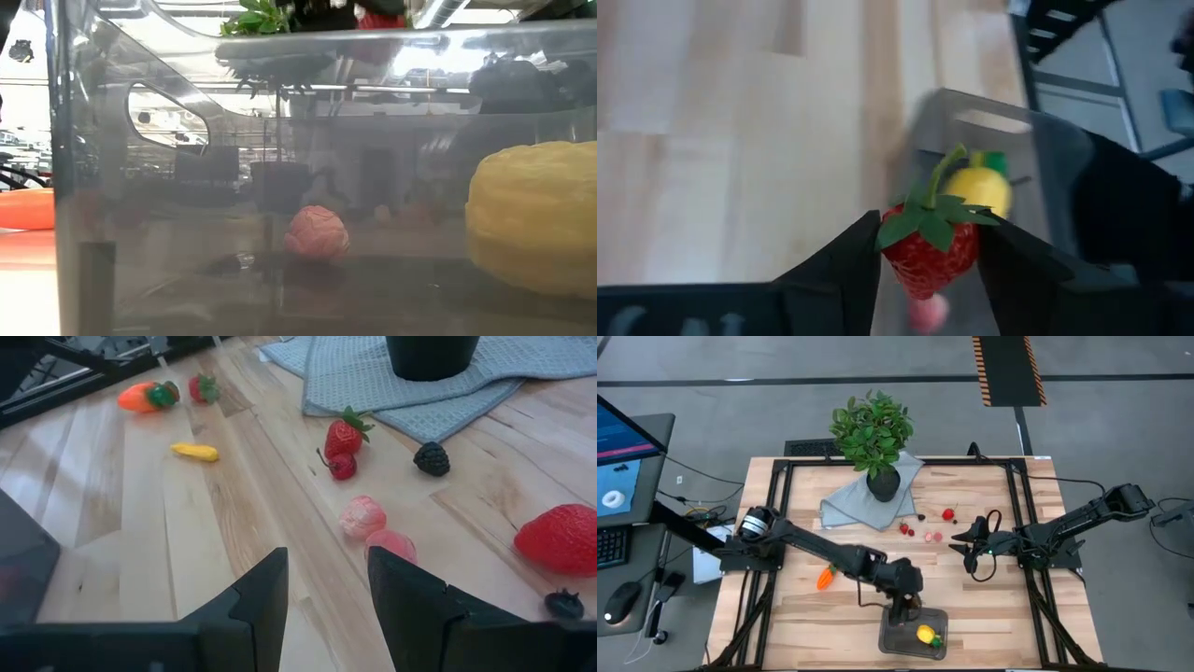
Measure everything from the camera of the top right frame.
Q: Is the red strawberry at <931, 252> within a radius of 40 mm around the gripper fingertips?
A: yep
